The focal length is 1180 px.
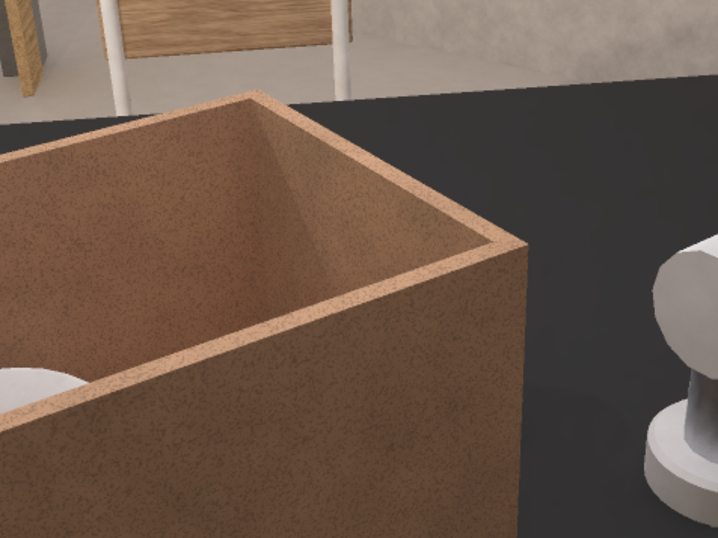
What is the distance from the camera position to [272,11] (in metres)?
1.967

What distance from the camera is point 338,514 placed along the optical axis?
2.059 ft

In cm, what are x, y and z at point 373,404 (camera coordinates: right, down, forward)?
(0.7, 7.0, 60.9)

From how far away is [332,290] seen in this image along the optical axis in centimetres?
81.1

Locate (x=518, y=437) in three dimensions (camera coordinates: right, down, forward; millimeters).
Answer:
(92, 98, 684)

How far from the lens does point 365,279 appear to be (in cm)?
76.5

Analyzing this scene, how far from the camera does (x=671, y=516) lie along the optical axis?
0.762m

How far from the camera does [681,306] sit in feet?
2.339

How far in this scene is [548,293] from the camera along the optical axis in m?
1.015

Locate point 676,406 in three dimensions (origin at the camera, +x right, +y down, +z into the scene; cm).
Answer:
(21.5, 9.3, 80.7)

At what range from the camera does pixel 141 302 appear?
85.0 centimetres

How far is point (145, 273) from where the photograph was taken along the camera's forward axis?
84.2 centimetres
